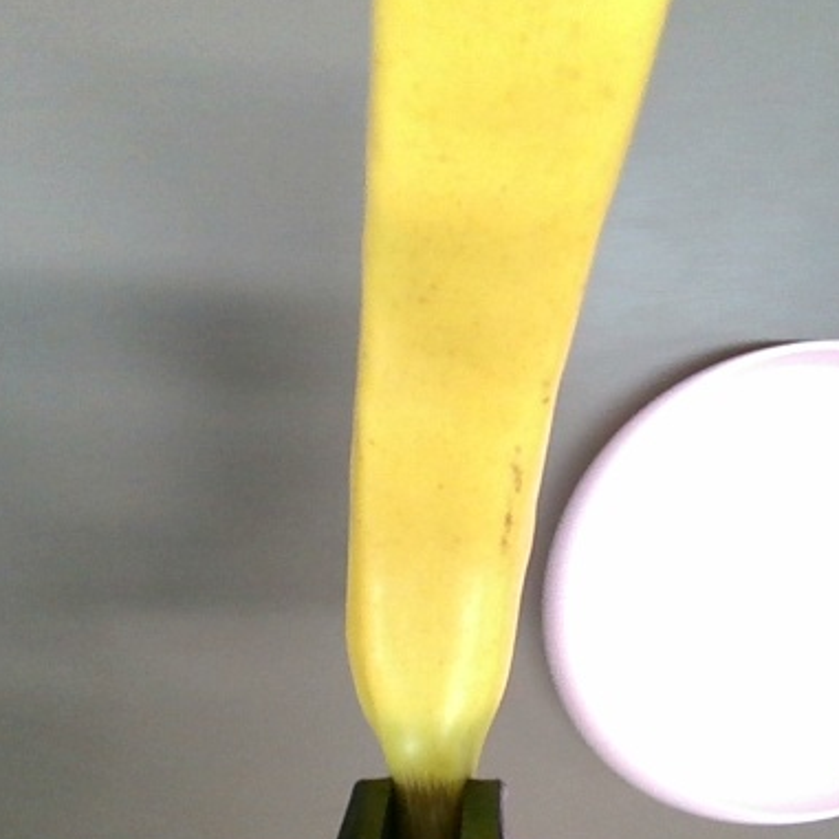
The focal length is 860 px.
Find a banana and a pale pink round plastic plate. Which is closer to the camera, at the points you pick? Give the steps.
Banana: pixel (507, 86), depth ≈ 12.5 cm
Pale pink round plastic plate: pixel (811, 558), depth ≈ 33.9 cm
Depths: 12.5 < 33.9
Closer to the camera: banana
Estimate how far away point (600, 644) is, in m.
0.338
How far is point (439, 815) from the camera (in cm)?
15.0
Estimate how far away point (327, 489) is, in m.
0.336
